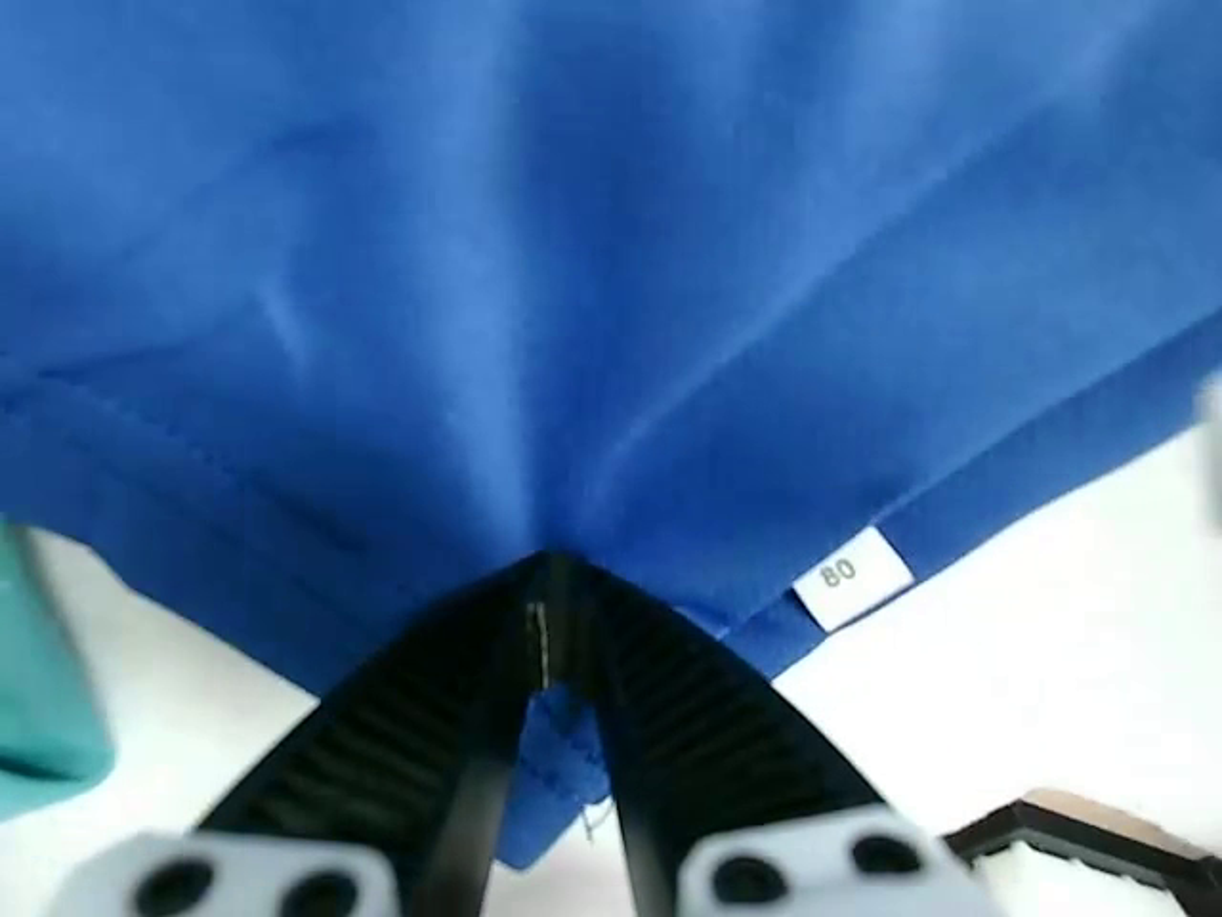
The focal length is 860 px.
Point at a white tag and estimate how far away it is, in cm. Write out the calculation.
Position in the image: (848, 575)
Edge pixels: (810, 614), (894, 552)
Size in pixels = √((894 - 810)² + (614 - 552)²) = 104 px
Real size ≈ 1.6 cm
Depth = focal length × real size / size in pixels = 860 × 1.6 / 104 = 13.2 cm
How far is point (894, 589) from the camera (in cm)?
13.2
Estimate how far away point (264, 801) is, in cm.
8.2
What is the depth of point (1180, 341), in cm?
11.6
